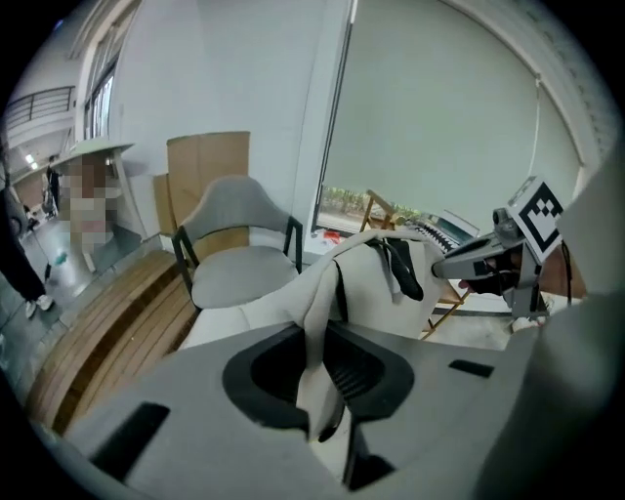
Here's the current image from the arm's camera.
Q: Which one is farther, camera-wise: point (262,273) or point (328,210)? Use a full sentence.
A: Between point (262,273) and point (328,210), the more distant from the lens is point (328,210).
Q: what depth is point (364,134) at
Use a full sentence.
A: By my estimate, point (364,134) is 688 mm from the camera.
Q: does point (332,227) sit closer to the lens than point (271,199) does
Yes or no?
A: no
